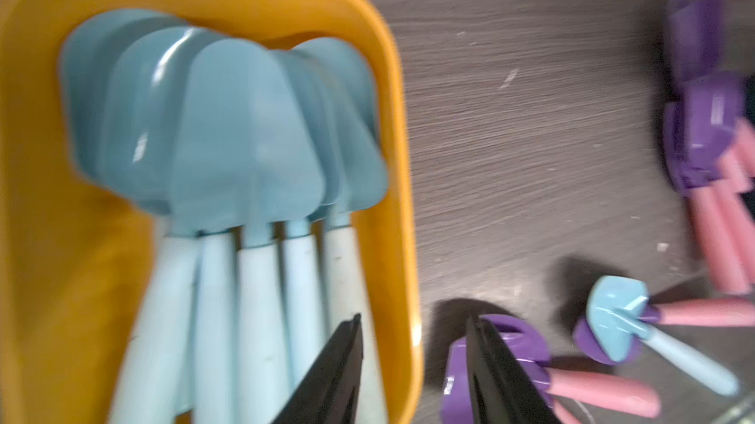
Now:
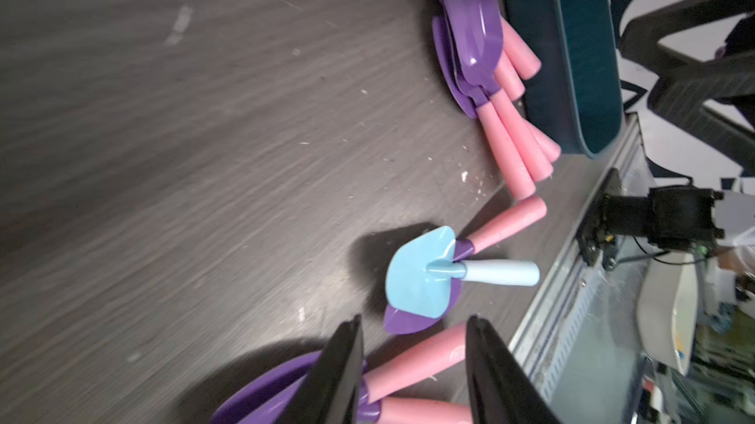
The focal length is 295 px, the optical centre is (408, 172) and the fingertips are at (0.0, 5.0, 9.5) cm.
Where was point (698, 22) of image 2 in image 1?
out of view
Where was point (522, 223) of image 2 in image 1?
[724, 320]
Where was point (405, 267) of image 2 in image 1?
[602, 296]
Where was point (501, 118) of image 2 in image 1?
[720, 206]
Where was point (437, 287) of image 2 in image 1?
[618, 334]
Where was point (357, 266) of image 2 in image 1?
[559, 277]
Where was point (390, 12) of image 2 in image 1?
[631, 91]
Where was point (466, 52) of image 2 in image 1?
[694, 136]
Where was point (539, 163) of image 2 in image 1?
out of view
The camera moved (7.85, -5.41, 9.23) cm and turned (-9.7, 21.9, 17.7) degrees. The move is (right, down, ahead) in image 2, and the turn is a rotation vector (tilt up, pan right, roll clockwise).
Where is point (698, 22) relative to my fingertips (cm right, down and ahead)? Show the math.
In image 1: out of view, so can't triangulate
Estimated depth ≈ 13.1 cm
Right of the camera ≈ 12.9 cm
Down from the camera ≈ -6.2 cm
From the fingertips = (right, down, depth) − fingertips = (12.9, -6.2, 13.1) − (0.0, 5.0, 9.5) = (12.9, -11.2, 3.6) cm
Would the fingertips close on that exact spot? no
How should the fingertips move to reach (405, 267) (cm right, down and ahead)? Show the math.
In image 1: (602, 296)
Lens distortion: small
Without the rotation = (602, 296) rotated by (9.7, -21.9, -17.7) degrees = (480, 190)
Shift in y = 190 − 267 = -77 px
Pixels from centre = 190 − 172 = 18 px
Depth = (focal length × move down − pixels from centre × move ahead) / shift = (295 × (-5.41) − 18 × 9.23) / (-77) = (-1595.95 − 166.14) / (-77) = -1762.09 / (-77) = 22.9 cm
Right of the camera ≈ -0.3 cm
Down from the camera ≈ 7.0 cm
From the fingertips = (right, down, depth) − fingertips = (-0.3, 7.0, 22.9) − (0.0, 5.0, 9.5) = (-0.3, 2.0, 13.4) cm
Would the fingertips close on that exact spot? no
